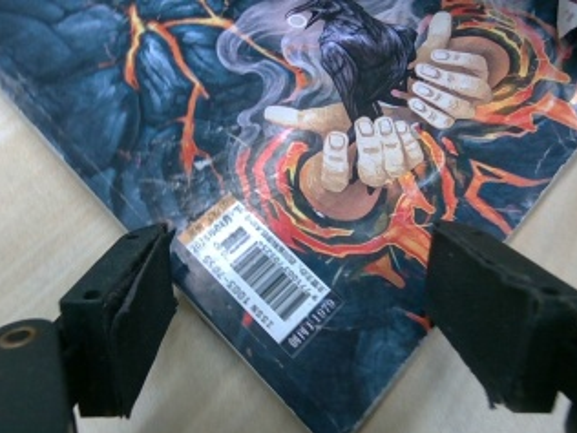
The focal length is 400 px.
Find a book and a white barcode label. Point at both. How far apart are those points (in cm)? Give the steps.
Book: pixel (199, 101), depth ≈ 11.7 cm
White barcode label: pixel (263, 276), depth ≈ 9.5 cm
Gap in the image plane ≈ 5.2 cm
Depth gap = 11.7 - 9.5 = 2.2 cm
Straight-line distance = sqrt(gap in the image plane^2 + depth gap^2) = sqrt(5.2^2 + 2.2^2) = 5.6 cm
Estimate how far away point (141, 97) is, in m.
0.12
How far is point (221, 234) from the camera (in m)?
0.10
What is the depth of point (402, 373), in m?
0.10
